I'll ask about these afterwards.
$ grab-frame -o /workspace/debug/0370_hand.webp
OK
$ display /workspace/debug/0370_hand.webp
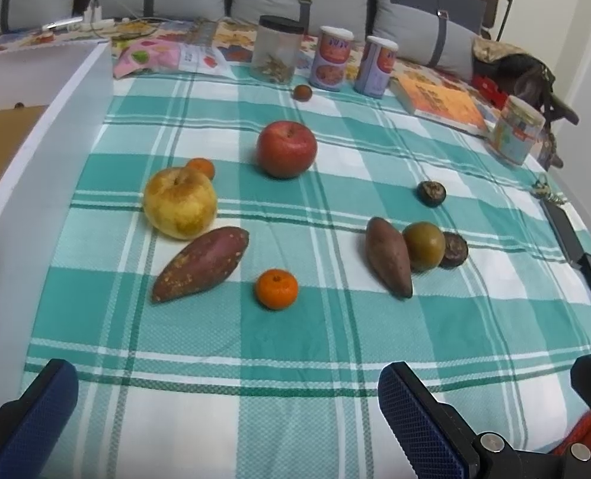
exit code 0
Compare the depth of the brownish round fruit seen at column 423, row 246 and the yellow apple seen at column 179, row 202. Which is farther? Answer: The brownish round fruit
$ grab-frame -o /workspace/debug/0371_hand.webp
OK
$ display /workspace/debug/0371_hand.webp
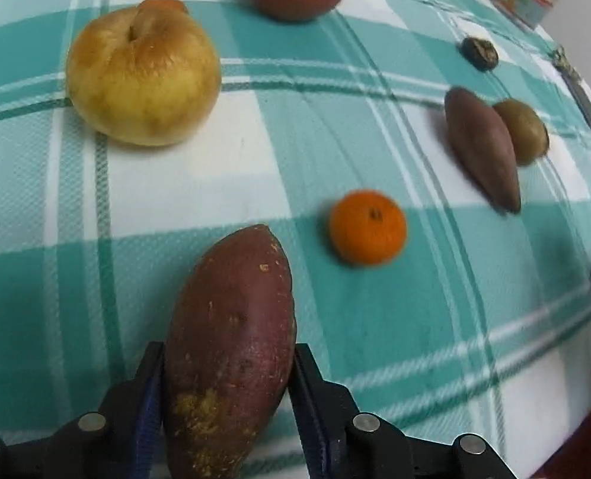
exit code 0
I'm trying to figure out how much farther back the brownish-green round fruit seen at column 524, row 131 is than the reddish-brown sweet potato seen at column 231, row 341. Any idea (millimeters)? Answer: 118 mm
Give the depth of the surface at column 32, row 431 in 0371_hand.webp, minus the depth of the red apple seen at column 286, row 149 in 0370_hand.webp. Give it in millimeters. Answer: -294 mm
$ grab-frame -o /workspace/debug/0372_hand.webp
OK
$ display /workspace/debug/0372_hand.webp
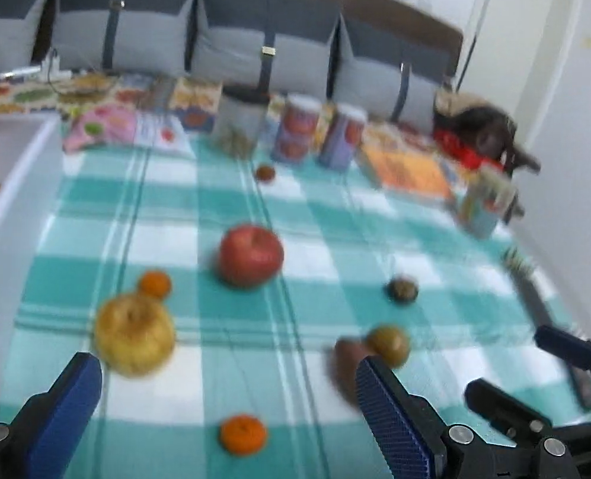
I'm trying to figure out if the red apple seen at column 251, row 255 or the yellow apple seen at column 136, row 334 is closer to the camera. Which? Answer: The yellow apple
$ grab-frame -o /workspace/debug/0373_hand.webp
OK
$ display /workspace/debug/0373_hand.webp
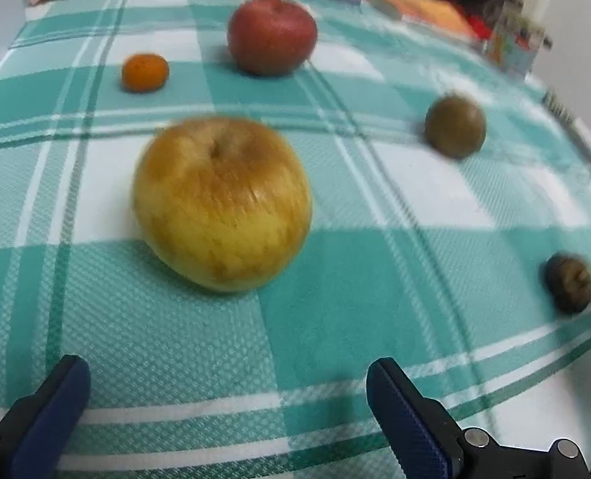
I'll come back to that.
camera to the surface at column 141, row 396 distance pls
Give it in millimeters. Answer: 106 mm
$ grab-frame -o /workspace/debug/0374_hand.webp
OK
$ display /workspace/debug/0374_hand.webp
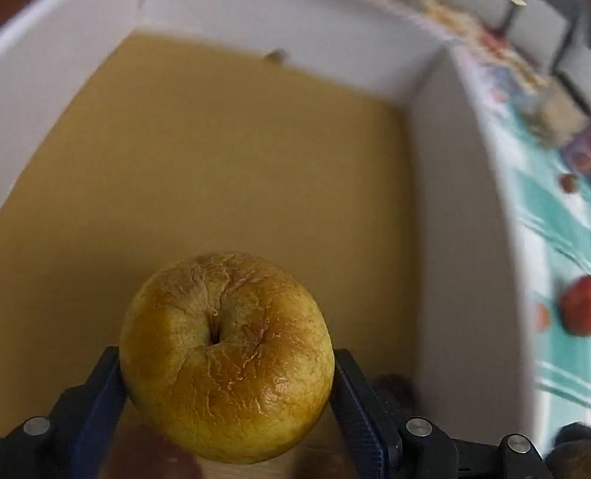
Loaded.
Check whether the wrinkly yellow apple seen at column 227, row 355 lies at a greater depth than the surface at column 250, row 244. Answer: No
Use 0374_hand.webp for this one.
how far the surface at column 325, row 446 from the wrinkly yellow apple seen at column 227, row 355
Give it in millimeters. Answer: 139 mm
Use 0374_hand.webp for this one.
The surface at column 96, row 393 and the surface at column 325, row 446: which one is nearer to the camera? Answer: The surface at column 96, row 393
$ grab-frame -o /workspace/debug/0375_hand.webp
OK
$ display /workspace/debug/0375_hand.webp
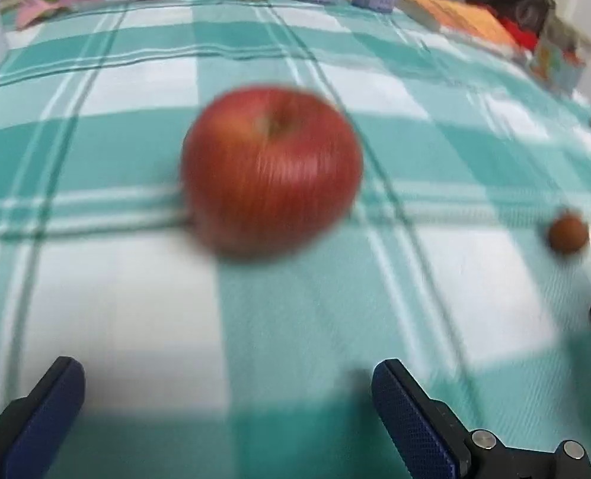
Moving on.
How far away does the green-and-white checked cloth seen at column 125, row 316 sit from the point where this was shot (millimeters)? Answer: 120 mm
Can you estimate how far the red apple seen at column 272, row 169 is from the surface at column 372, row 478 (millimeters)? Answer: 106 mm
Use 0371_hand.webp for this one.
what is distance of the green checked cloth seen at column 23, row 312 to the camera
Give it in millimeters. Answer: 107 mm
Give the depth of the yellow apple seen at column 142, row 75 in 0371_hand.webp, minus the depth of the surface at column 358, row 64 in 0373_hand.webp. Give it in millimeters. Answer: -216 mm
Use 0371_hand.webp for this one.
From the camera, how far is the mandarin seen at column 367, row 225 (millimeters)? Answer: 143 mm
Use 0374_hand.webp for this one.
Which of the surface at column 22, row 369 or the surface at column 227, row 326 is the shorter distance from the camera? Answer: The surface at column 227, row 326
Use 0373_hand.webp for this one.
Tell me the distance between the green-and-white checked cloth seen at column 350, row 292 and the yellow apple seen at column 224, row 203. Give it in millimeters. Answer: 74 mm
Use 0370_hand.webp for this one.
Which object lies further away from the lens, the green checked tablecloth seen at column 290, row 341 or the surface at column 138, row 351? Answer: The green checked tablecloth seen at column 290, row 341
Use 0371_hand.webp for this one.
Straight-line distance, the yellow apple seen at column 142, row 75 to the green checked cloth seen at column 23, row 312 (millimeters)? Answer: 99 mm
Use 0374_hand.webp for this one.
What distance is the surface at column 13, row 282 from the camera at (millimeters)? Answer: 163 mm
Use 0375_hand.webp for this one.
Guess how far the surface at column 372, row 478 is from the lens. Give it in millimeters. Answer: 101 mm
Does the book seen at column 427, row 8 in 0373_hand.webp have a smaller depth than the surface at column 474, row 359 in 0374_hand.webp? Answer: No
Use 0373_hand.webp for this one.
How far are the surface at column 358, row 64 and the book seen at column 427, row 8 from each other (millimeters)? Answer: 418 mm
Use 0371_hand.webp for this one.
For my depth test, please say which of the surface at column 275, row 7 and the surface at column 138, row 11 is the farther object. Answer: The surface at column 275, row 7
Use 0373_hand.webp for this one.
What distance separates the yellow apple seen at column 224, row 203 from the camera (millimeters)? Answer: 106 mm
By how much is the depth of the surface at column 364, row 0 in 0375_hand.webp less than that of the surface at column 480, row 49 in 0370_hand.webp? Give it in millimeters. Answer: 895 mm
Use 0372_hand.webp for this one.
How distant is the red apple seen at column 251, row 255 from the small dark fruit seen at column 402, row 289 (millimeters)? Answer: 198 mm
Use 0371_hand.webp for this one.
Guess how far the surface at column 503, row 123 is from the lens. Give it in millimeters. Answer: 201 mm
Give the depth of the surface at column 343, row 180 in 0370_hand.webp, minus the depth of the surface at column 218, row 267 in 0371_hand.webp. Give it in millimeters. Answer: 347 mm
